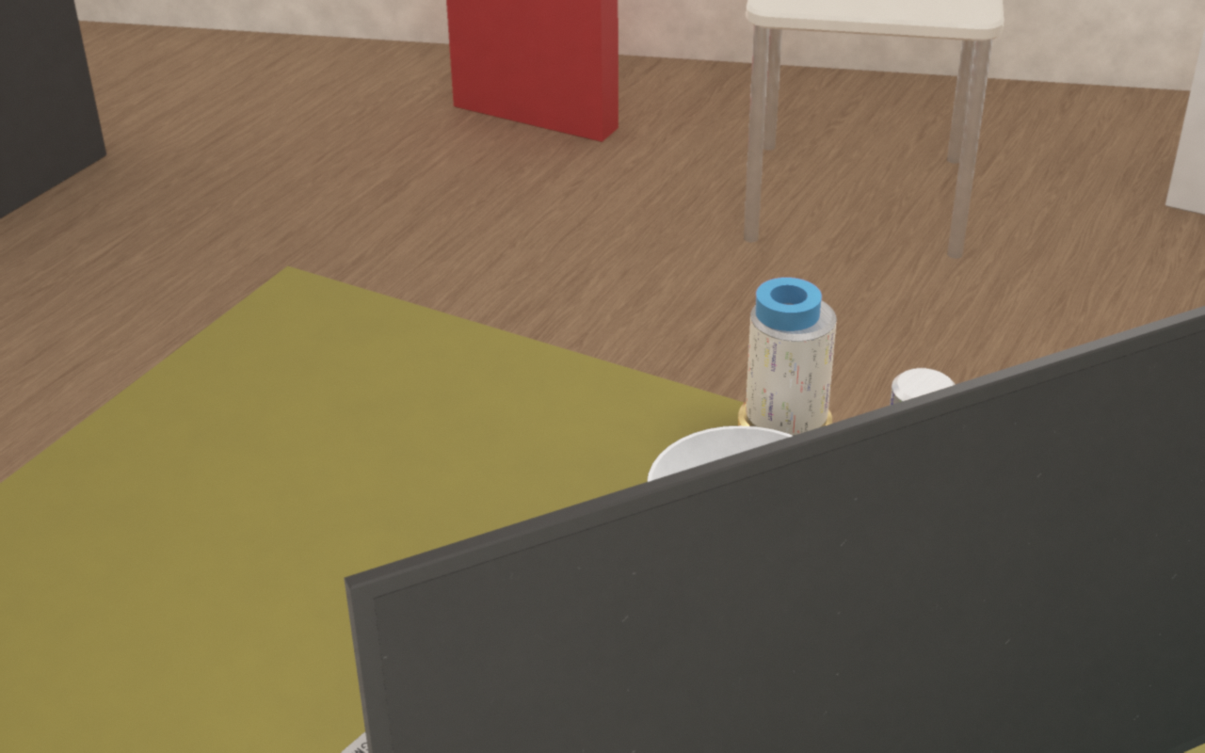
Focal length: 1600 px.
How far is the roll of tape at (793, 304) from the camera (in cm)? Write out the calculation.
Real size ≈ 5.4 cm
Edges: (756, 302), (820, 306)
Apparent size = √((820 - 756)² + (306 - 302)²) = 64 px
Distance from the camera = focal length × real size / apparent size = 1600 × 5.4 / 64 = 135.0 cm
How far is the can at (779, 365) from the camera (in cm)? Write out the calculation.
Real size ≈ 7.2 cm
Edges: (748, 364), (831, 369)
Apparent size = √((831 - 748)² + (369 - 364)²) = 83 px
Distance from the camera = focal length × real size / apparent size = 1600 × 7.2 / 83 = 138.8 cm
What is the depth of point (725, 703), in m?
0.779
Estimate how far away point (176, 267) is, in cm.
296.5
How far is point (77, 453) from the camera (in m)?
1.468
